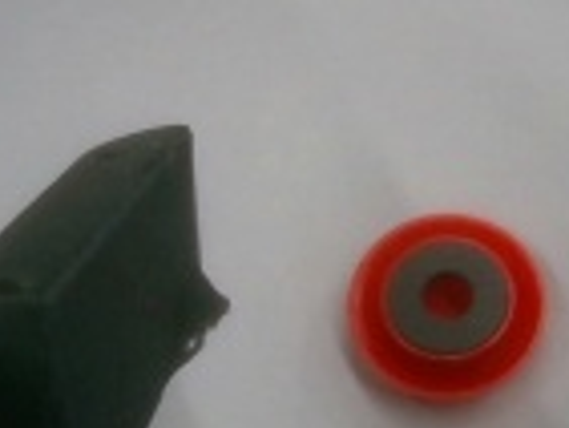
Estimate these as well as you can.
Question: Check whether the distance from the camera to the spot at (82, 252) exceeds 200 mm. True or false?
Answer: False.

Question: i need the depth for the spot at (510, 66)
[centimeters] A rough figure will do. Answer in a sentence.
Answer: The spot at (510, 66) appears at a camera distance of 16 cm.

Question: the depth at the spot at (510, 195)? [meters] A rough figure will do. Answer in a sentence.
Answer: From the lens, the spot at (510, 195) is about 0.14 m away.

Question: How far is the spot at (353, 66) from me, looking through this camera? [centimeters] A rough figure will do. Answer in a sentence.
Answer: Along the camera's viewing axis, the spot at (353, 66) is 16 cm out.

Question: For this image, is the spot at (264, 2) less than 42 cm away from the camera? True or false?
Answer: True.

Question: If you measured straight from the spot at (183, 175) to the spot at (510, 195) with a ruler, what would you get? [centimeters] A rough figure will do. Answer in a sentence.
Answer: The spot at (183, 175) and the spot at (510, 195) sit about 7 cm from each other.

